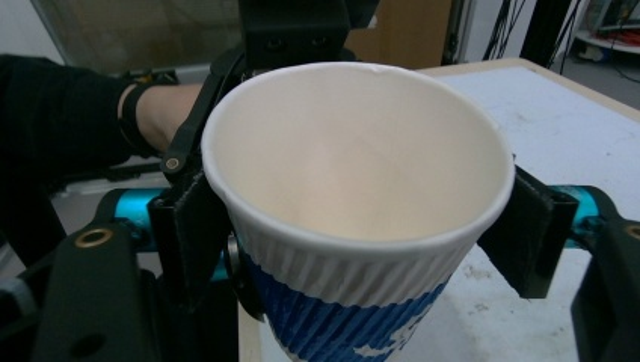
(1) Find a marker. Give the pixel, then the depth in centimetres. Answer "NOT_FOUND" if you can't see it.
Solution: NOT_FOUND
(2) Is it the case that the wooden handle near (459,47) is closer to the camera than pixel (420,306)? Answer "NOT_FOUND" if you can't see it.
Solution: NOT_FOUND
